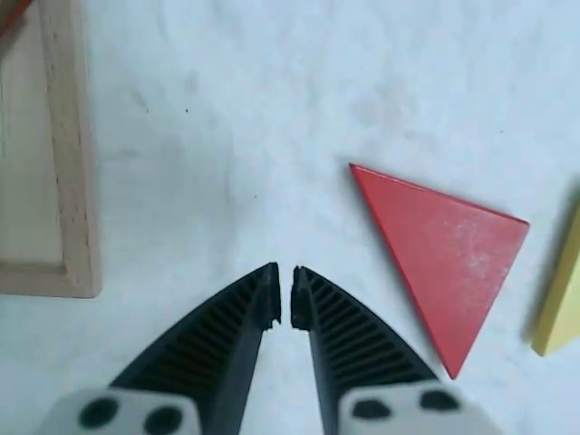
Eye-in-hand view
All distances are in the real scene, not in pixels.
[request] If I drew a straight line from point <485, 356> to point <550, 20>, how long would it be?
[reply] 0.127 m
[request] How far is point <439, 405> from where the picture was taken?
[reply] 0.075 m
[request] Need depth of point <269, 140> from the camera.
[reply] 0.146 m
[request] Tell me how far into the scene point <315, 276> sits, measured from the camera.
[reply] 0.121 m
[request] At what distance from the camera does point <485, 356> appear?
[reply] 0.167 m
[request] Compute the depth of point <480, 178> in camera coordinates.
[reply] 0.149 m
